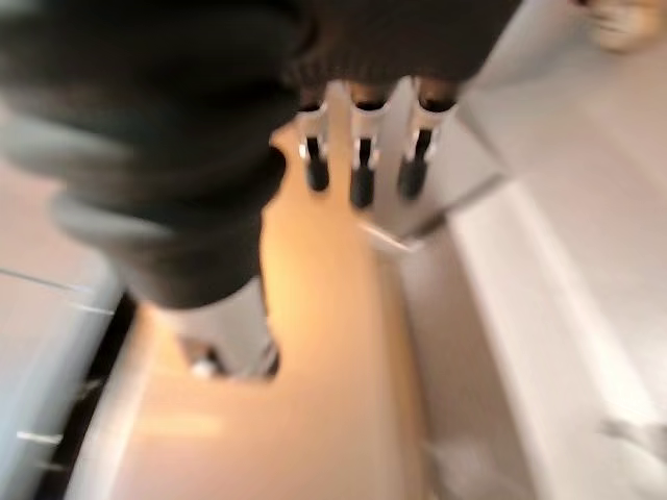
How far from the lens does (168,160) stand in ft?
0.284

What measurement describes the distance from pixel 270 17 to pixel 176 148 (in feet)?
0.125

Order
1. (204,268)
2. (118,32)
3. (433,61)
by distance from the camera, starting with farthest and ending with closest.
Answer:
(204,268)
(433,61)
(118,32)

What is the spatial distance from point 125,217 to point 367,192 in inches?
4.65

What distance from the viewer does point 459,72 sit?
72mm

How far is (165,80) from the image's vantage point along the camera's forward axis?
71 millimetres

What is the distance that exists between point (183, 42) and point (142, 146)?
3.5 cm

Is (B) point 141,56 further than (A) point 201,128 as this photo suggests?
No

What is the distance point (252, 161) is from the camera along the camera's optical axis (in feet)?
0.307

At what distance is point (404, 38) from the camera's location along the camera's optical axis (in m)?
0.063

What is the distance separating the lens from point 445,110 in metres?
0.120

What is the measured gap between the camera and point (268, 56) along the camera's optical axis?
6.1cm

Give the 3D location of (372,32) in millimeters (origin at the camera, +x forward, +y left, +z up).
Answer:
(61, -10, 43)

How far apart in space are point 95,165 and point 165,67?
25mm

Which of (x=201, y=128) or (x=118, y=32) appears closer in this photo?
(x=118, y=32)

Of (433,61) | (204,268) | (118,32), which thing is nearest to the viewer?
(118,32)

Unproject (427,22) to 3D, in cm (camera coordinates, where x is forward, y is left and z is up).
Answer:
(6.2, -2.0, 4.5)

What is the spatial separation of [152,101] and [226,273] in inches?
3.21

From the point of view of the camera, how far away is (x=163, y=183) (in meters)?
0.093

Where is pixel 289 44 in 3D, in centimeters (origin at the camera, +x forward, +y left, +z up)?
(6.0, 0.5, 4.1)

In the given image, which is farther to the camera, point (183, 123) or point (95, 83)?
point (183, 123)

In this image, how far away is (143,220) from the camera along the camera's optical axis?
10.4 centimetres
